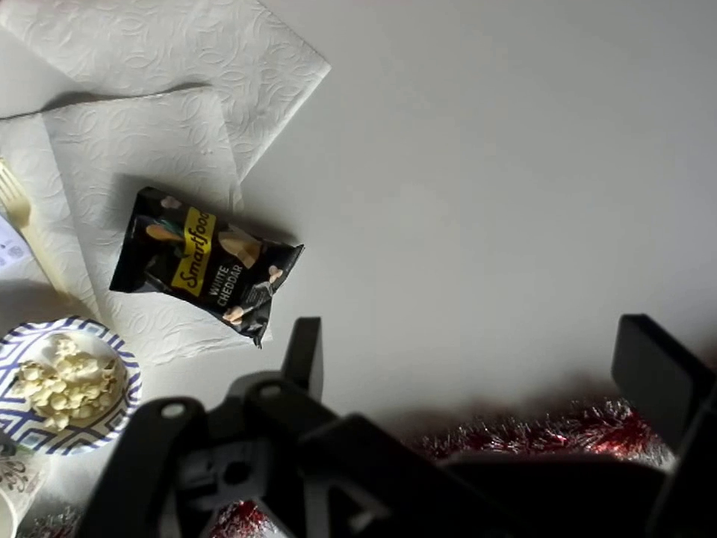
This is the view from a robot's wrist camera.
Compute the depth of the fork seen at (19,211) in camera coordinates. 56.5 cm.
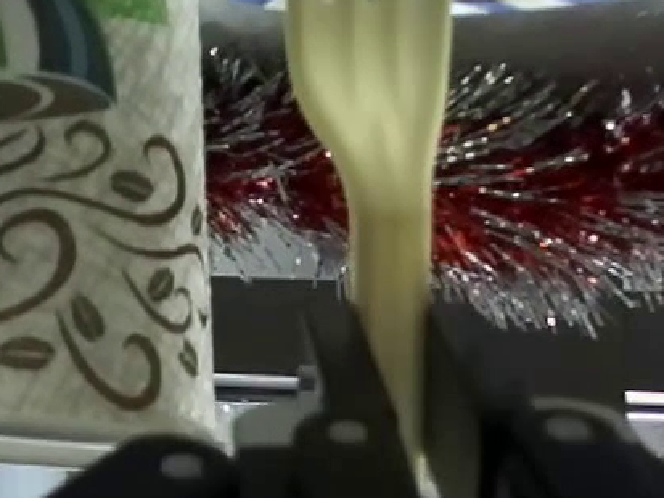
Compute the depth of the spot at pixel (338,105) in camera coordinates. 16.7 cm.
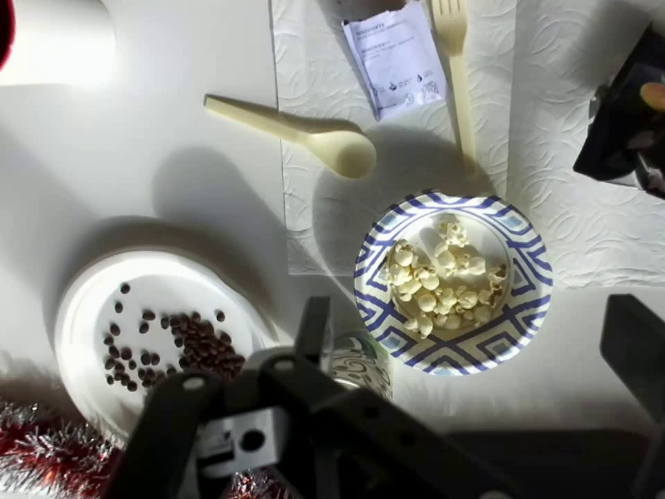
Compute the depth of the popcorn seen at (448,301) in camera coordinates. 40.2 cm.
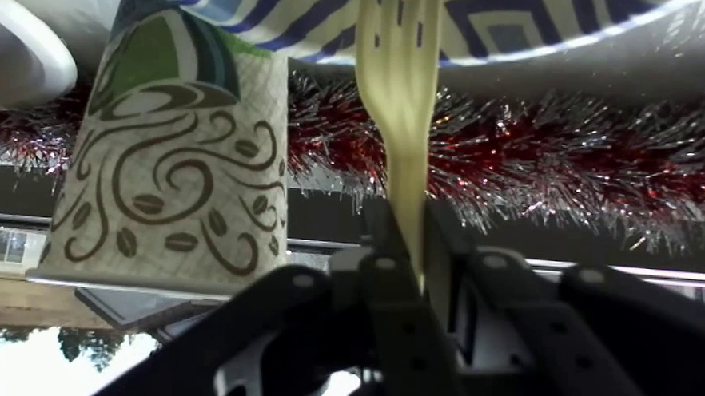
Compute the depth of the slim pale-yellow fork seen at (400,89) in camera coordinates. 16.6 cm.
